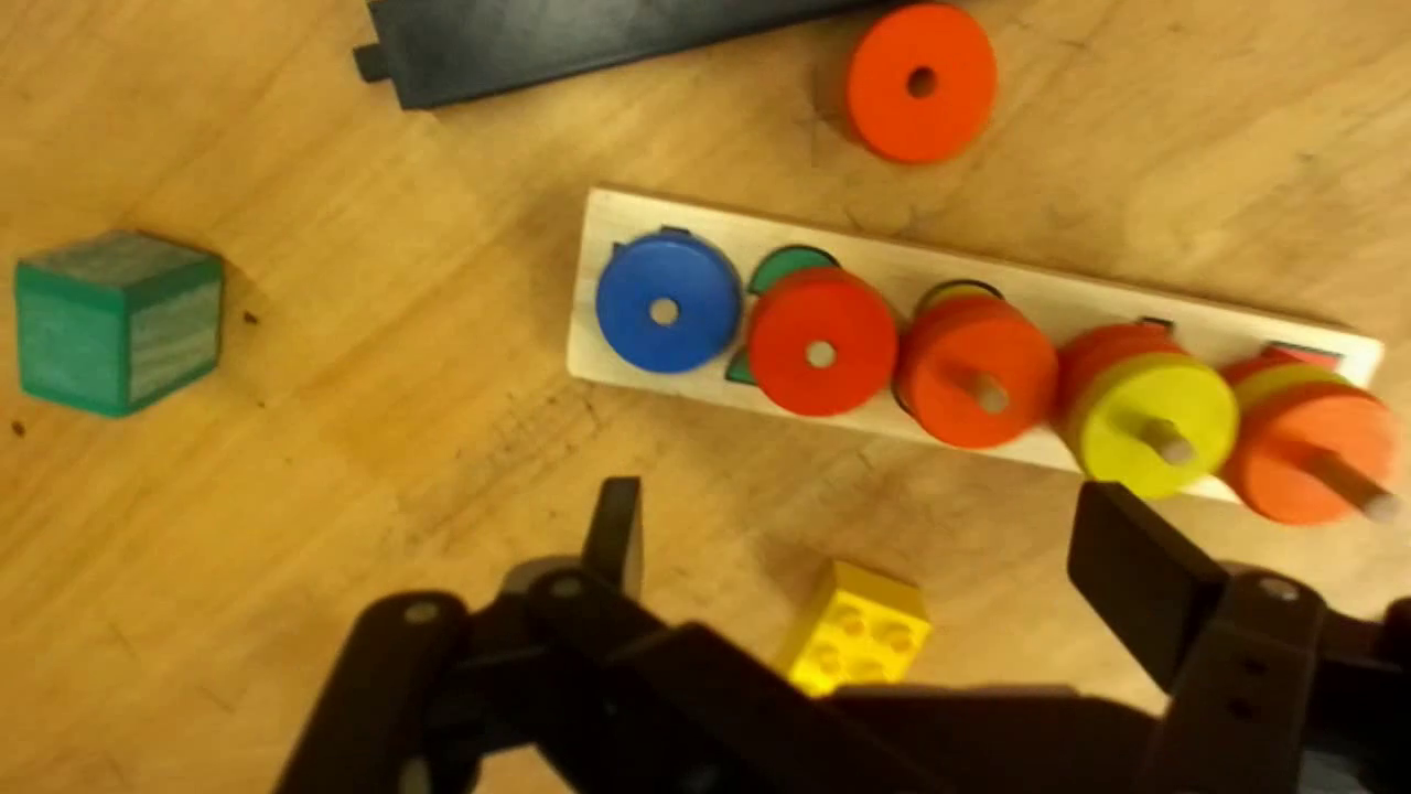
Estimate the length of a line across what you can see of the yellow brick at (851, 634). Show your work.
Physical size ≈ 3.7 cm
Edges: (804, 609), (910, 666)
Size in pixels = √((910 − 804)² + (666 − 609)²) = 120 px
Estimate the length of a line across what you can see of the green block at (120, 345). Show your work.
Physical size ≈ 5.1 cm
Edges: (120, 233), (120, 417)
Size in pixels = 417 − 233 = 184 px
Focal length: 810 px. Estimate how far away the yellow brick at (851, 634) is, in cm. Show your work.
Distance = focal length × physical size / size in pixels = 810 × 3.7 / 120 = 25.0 cm
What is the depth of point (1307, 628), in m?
0.106
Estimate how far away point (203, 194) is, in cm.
22.5
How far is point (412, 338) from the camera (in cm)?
24.0
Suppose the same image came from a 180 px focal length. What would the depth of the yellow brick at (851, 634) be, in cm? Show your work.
Distance = focal length × physical size / size in pixels = 180 × 3.7 / 120 = 5.5 cm
